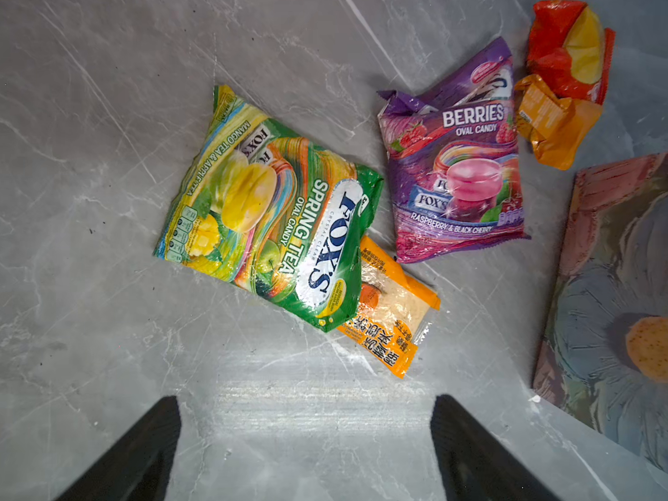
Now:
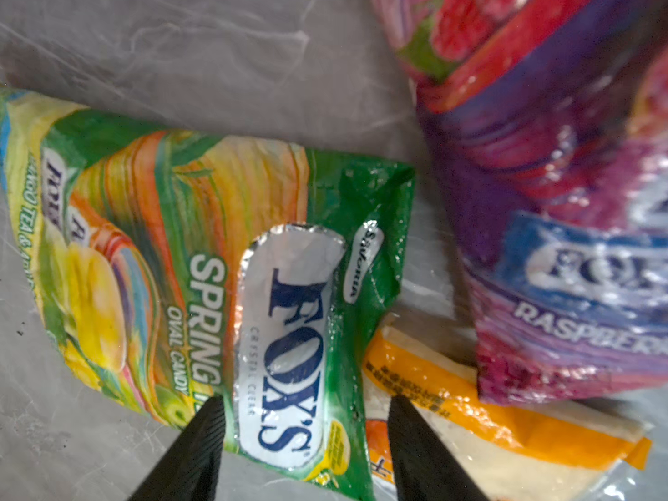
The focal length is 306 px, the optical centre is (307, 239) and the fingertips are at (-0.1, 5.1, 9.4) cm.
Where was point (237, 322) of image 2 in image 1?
[326, 208]
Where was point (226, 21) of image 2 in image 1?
[329, 118]
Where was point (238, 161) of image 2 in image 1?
[335, 156]
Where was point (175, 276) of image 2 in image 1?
[307, 185]
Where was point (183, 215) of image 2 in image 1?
[315, 165]
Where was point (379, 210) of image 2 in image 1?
[372, 189]
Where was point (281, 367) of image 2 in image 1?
[335, 234]
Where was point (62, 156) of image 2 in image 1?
[269, 130]
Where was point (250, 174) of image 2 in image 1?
[339, 161]
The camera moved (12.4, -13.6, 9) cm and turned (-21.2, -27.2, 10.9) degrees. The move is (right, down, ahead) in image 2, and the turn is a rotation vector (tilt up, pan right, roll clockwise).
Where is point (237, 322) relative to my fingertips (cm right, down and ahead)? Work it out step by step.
Match in image 1: (326, 208)
Lens distortion: small
With the camera's turn undone = (326, 208) rotated by (21.2, 27.2, -10.9) degrees = (482, 44)
Shift in y = 44 − 322 = -278 px
Pixels from centre = 44 − 239 = -195 px
Depth = (focal length × move down − pixels from centre × move ahead) / shift = (306 × (-13.6) − (-195) × 9) / (-278) = (-4161.6 − (-1755)) / (-278) = -2406.6 / (-278) = 8.7 cm
Right of the camera = (x − centre x) × depth / focal length = (237 − 307) × 8.7 / 306 = -2.0 cm
Down from the camera = (y − centre y) × depth / focal length = (322 − 239) × 8.7 / 306 = 2.4 cm
From the fingertips = (right, down, depth) − fingertips = (-2.0, 2.4, 8.7) − (-0.1, 5.1, 9.4) = (-1.9, -2.7, -0.7) cm
Between the fingers? no
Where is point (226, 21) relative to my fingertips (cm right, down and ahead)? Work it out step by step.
Match in image 1: (329, 118)
Lens distortion: small
With the camera's turn undone = (329, 118) rotated by (21.2, 27.2, -10.9) degrees = (475, -107)
Shift in x = 475 − 226 = 249 px
Pixels from centre = 475 − 307 = 168 px
Depth = (focal length × move right − pixels from centre × move ahead) / shift = (306 × 12.4 − 168 × 9) / 249 = (3794.4 − 1512) / 249 = 2282.4 / 249 = 9.2 cm
Right of the camera ≈ -2.4 cm
Down from the camera ≈ -6.1 cm
From the fingertips = (right, down, depth) − fingertips = (-2.4, -6.1, 9.2) − (-0.1, 5.1, 9.4) = (-2.3, -11.2, -0.2) cm
Between the fingers? no
